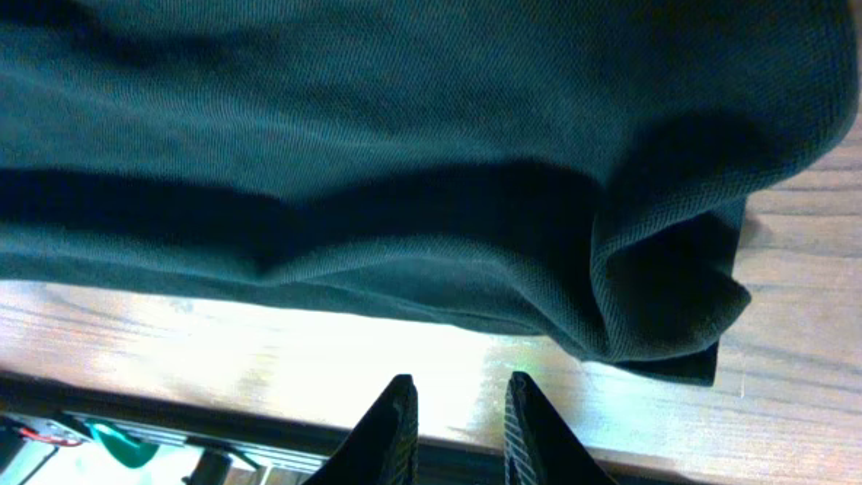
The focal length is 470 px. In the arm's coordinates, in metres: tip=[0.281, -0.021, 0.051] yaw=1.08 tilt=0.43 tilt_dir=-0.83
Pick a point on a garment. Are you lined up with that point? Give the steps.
Garment: pixel (468, 152)
Where the gripper would land: (486, 252)
Gap right in the image: about -0.008 m
Gap up in the image: about 0.016 m
Image right, in the arm's axes = (cos(yaw), sin(yaw)) = (cos(1.08), sin(1.08)) = (0.471, 0.882)
Image up, in the arm's axes = (-sin(yaw), cos(yaw)) = (-0.882, 0.471)
Move = gap right * image right + gap up * image up = -0.008 * (0.471, 0.882) + 0.016 * (-0.882, 0.471) = (-0.018, 0.000) m
Target = tip + move = (0.281, -0.021) + (-0.018, 0.000) = (0.263, -0.021) m
Distance to move = sqrt((-0.018)^2 + 0.000^2) = 0.018 m
Lined up (within 0.02 m)? 0.018 < 0.02, so yes
